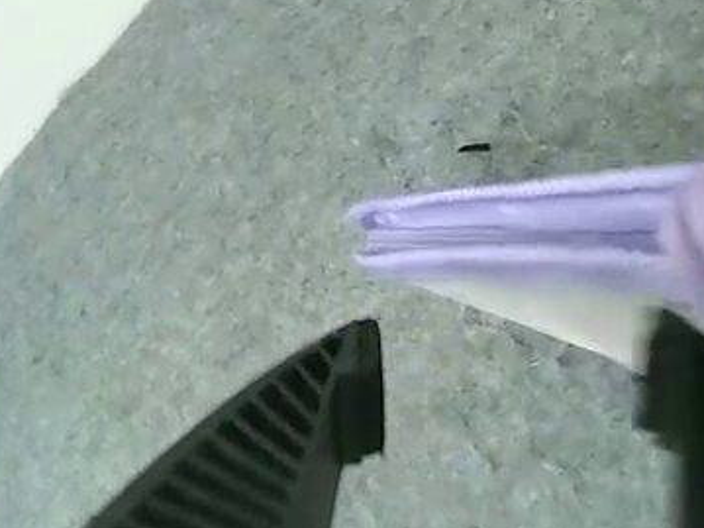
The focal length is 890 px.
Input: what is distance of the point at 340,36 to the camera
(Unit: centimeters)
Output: 37.6cm
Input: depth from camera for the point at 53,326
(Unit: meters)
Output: 0.417m
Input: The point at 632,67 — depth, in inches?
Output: 12.0in
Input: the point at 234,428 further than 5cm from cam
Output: yep
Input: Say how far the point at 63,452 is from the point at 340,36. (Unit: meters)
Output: 0.211m
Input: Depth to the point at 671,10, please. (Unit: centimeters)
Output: 30.0cm
